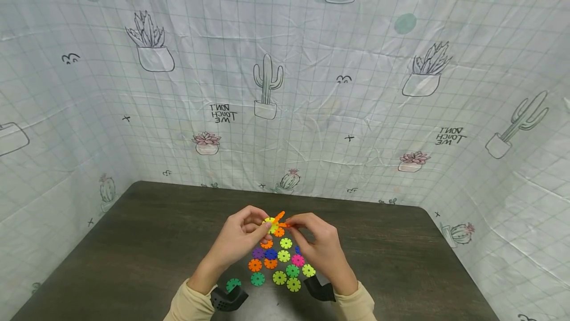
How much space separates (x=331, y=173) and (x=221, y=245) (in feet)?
1.397

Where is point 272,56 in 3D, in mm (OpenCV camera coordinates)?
(-9, -250, 465)

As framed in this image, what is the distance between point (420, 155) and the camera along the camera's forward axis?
615 mm

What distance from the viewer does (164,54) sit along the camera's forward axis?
1.549ft

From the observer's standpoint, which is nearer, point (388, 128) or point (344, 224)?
point (388, 128)

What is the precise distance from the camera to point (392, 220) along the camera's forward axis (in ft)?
2.234

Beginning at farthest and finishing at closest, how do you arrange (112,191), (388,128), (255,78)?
(112,191)
(388,128)
(255,78)

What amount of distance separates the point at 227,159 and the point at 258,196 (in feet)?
0.569

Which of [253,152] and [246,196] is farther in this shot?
[246,196]

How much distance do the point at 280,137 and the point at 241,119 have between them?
0.391 ft

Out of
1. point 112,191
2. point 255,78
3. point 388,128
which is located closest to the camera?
point 255,78

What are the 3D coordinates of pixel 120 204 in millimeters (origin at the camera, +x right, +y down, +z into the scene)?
(-464, 146, 641)

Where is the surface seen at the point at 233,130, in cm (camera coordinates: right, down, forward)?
(-11.9, -9.3, 60.3)

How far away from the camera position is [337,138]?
604 millimetres

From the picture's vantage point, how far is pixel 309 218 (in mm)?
376

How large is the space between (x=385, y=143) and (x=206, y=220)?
56.0cm

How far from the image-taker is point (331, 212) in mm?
689

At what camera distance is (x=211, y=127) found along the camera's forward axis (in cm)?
59.8

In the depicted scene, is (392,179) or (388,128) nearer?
(388,128)

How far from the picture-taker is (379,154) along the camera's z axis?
61.5 cm

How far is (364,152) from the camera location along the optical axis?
2.013ft

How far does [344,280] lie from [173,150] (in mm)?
569

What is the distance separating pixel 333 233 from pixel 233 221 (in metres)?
0.173
